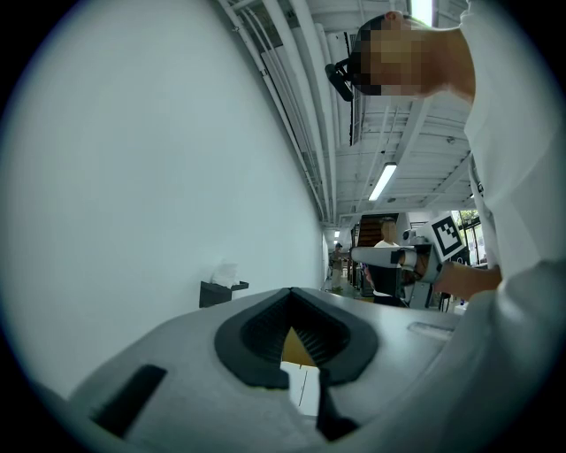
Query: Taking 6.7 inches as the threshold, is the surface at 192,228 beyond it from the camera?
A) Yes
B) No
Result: A
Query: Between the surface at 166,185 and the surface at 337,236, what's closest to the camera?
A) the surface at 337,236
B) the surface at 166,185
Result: B
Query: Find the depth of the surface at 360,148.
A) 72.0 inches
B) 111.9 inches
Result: A
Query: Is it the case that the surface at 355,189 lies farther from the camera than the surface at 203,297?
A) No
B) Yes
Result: B
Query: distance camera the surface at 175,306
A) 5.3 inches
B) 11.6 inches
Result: B
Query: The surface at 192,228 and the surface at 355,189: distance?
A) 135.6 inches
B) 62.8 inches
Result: A
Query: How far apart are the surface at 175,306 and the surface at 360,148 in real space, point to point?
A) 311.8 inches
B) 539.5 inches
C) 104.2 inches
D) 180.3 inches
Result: C
